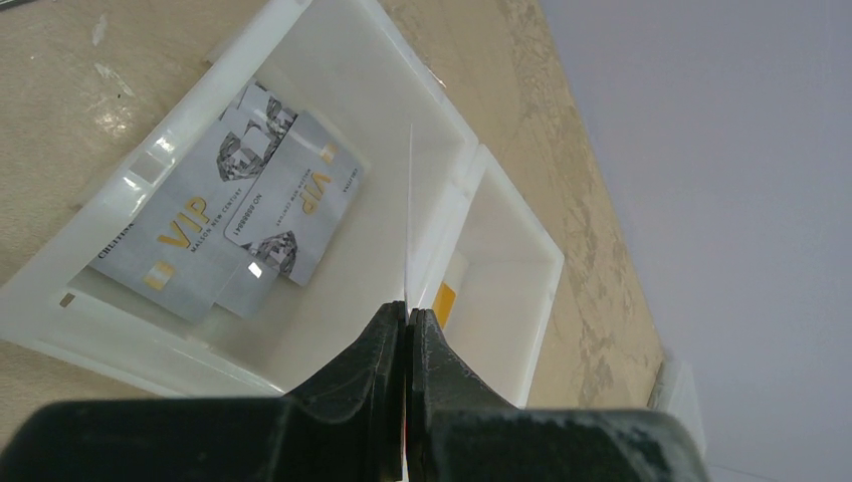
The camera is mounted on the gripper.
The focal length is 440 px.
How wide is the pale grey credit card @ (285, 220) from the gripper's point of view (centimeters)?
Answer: 5.1
